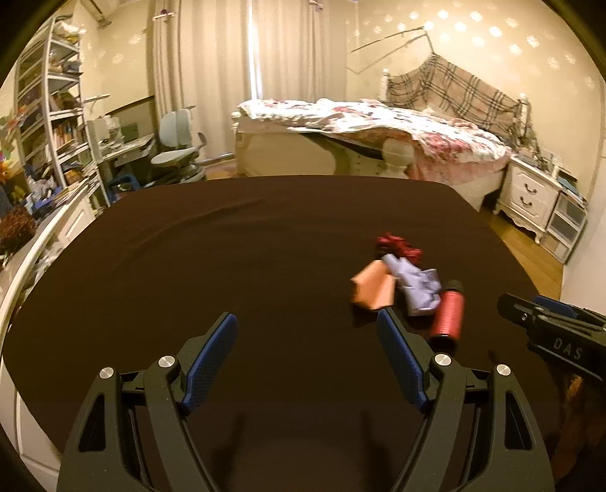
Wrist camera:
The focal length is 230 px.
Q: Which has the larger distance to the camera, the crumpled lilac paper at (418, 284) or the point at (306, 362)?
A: the crumpled lilac paper at (418, 284)
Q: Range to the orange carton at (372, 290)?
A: approx. 18.1 cm
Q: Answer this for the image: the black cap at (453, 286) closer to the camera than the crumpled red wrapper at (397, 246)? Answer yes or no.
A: yes
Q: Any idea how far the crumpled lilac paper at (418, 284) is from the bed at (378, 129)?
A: approx. 54.7 cm
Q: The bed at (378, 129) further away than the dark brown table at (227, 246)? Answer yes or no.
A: yes
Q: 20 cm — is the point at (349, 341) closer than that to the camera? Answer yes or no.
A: yes
